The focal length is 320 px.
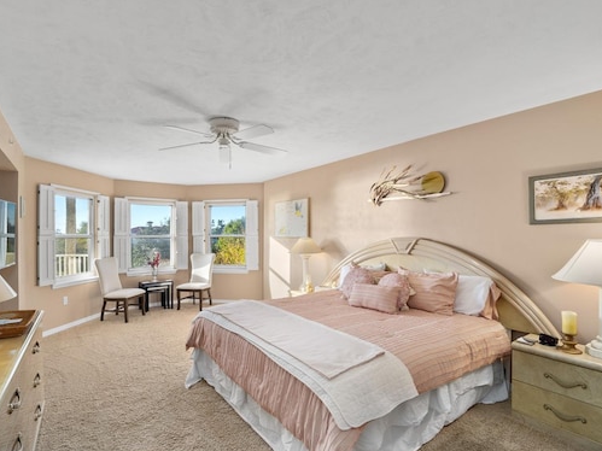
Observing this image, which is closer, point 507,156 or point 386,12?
point 386,12

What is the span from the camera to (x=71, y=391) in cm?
271

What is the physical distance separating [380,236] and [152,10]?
11.0 feet

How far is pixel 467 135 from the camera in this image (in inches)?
131

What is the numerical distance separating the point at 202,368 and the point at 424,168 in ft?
10.4

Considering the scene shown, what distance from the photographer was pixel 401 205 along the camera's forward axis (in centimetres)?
390

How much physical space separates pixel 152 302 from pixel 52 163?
2892mm

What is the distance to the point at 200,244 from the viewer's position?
636cm

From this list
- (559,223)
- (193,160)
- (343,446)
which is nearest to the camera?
(343,446)

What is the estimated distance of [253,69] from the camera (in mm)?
2074

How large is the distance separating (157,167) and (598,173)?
4.95 metres

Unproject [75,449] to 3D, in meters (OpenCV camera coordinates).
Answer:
(-1.50, 1.49, 1.98)

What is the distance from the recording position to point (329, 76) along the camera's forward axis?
222 centimetres

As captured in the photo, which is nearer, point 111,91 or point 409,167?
point 111,91

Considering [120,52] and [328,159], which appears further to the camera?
[328,159]

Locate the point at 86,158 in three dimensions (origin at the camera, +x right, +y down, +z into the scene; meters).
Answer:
(-2.94, -0.91, 4.19)

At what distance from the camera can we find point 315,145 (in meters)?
3.85

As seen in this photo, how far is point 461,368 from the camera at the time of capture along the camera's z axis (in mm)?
2284

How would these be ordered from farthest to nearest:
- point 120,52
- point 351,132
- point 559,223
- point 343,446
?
point 351,132, point 559,223, point 120,52, point 343,446

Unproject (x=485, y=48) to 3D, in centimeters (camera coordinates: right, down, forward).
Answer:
(107, -103, 197)

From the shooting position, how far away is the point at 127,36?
1694 mm

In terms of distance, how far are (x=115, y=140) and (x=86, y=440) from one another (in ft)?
9.33

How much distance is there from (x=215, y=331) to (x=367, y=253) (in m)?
2.19
